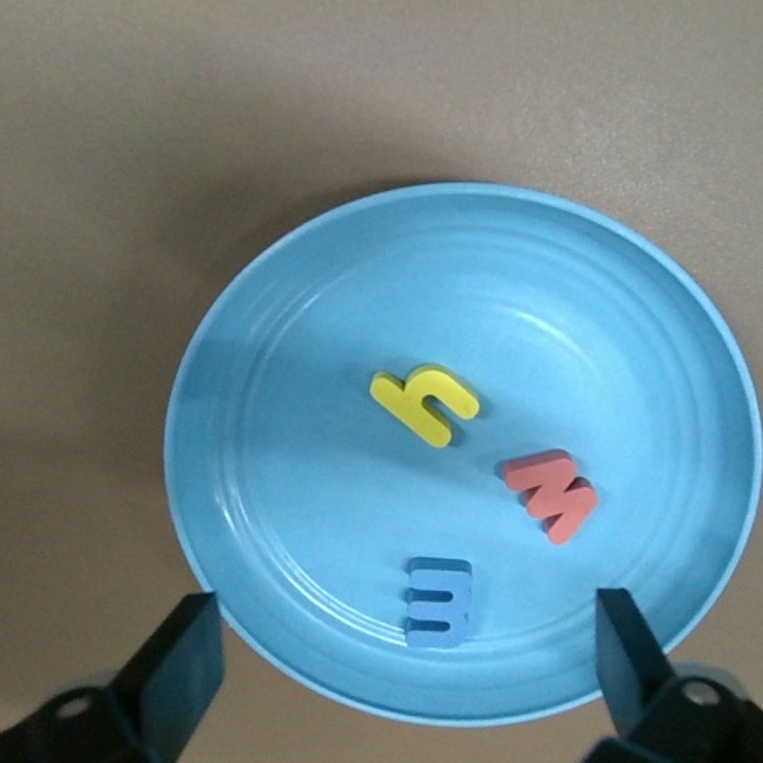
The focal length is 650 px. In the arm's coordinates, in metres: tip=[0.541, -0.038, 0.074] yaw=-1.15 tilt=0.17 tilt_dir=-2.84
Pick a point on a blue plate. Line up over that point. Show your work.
Blue plate: pixel (248, 462)
Going straight down, the gripper lands at: (424, 473)
Offset right in the picture ≈ -0.062 m
Offset up in the picture ≈ 0.007 m
Picture right, in the arm's axes = (cos(yaw), sin(yaw)) = (cos(-1.15), sin(-1.15)) = (0.408, -0.913)
Picture up, in the arm's axes = (-sin(yaw), cos(yaw)) = (0.913, 0.408)
Move = offset right · picture right + offset up · picture up = -0.062 · (0.408, -0.913) + 0.007 · (0.913, 0.408) = (-0.019, 0.059) m
Target = tip + move = (0.541, -0.038) + (-0.019, 0.059) = (0.522, 0.021) m
Length of the move = √((-0.019)² + 0.059²) = 0.062 m
Lined up to begin with (within 0.02 m)? 0.062 ≥ 0.02, so no
